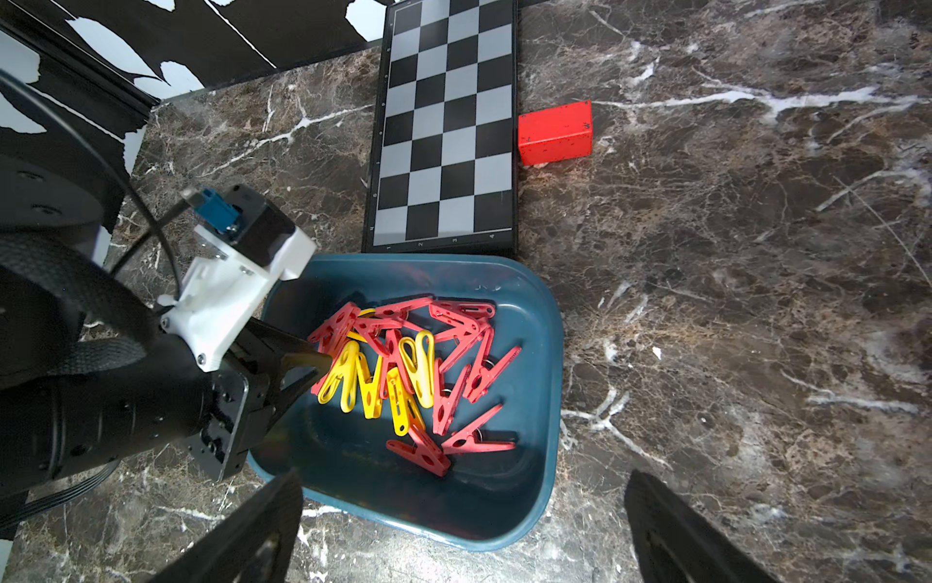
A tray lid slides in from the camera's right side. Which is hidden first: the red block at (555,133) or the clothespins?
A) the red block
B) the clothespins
A

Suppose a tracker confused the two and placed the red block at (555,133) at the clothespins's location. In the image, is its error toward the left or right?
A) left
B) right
A

